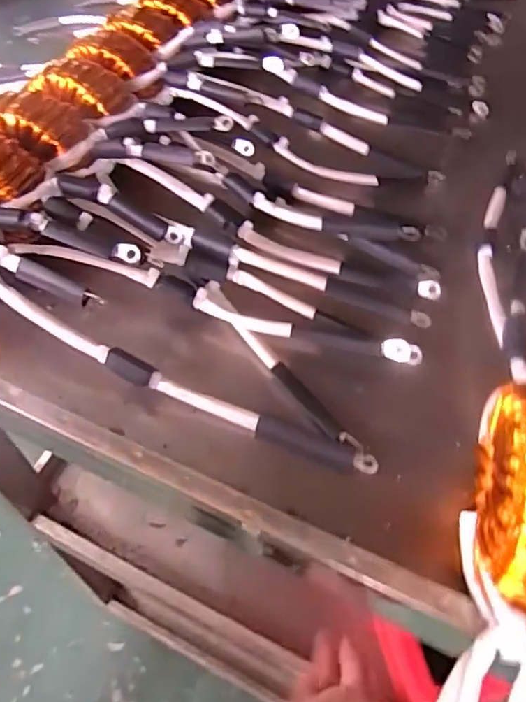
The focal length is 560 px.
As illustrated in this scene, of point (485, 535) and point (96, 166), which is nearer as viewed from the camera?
point (485, 535)

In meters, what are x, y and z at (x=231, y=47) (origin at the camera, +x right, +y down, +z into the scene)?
(-0.032, -0.308, 0.498)

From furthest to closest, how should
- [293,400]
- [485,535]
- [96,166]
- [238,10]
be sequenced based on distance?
[238,10] → [96,166] → [293,400] → [485,535]

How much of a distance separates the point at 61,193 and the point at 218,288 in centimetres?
13.5

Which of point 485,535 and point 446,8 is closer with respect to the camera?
point 485,535

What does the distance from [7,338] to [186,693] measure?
944mm

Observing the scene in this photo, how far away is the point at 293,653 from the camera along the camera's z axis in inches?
26.00

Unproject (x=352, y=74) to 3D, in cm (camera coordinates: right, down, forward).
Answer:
(10.1, -31.0, 55.3)

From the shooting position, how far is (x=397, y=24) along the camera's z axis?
60.7 cm

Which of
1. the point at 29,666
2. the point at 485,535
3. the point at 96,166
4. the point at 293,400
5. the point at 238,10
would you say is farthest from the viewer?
the point at 29,666

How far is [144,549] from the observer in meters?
0.750

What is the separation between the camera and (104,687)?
3.912 ft

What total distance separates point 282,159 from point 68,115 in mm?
182

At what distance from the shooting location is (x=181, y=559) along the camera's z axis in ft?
2.428

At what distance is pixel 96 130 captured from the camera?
0.424m

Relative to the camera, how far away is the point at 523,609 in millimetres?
270

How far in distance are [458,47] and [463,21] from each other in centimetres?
6.3

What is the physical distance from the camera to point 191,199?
42.7cm

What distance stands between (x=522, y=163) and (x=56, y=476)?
663mm

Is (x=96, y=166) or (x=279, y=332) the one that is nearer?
(x=279, y=332)

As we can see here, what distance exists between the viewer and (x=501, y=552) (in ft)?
0.869

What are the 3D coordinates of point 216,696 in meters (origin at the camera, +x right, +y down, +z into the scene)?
(-0.069, 0.534, 1.185)

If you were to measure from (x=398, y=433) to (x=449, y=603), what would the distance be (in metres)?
0.095
